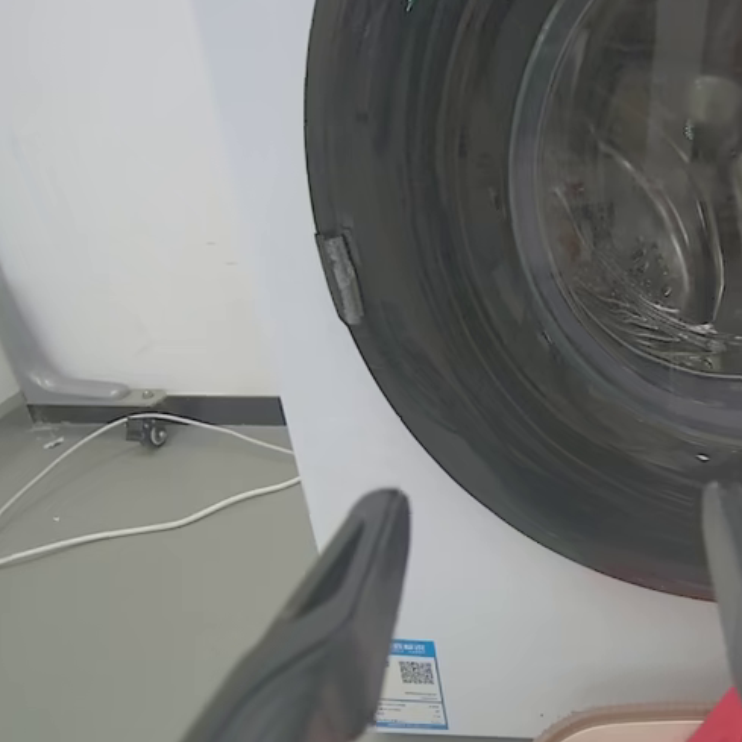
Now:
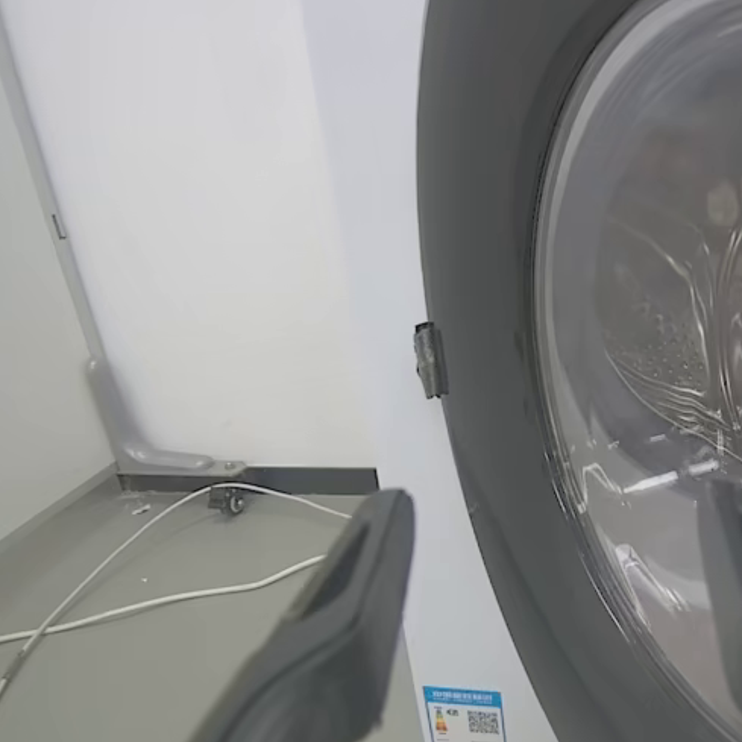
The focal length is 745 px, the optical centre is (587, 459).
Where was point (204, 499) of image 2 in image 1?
[121, 431]
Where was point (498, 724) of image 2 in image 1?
[433, 674]
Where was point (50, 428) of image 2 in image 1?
out of view
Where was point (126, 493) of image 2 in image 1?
[37, 425]
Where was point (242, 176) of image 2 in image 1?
[142, 68]
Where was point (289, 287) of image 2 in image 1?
[202, 196]
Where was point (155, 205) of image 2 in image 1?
[46, 101]
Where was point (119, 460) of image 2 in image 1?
[24, 389]
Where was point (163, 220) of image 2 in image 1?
[56, 119]
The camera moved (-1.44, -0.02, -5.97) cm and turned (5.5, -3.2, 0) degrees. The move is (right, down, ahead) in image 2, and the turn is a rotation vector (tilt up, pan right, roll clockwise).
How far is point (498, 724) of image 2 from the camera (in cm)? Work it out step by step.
Match in image 1: (433, 674)
Lens distortion: small
Corrected for the turn = (433, 674) rotated by (-5.5, 3.2, 0) degrees = (472, 751)
Disparity in y = 751 - 724 = 27 px
Pixels from centre = 751 - 459 = 292 px
Depth = (focal length * move down - pixels from centre * move ahead) / disparity = (745 * (-0.02) - 292 * (-5.97)) / 27 = (-14.9 - (-1743.24)) / 27 = 1728.34 / 27 = 64.0 cm
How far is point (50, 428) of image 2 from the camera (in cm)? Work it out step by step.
Match in image 1: out of view, so can't triangulate
Depth ~ 109.5 cm
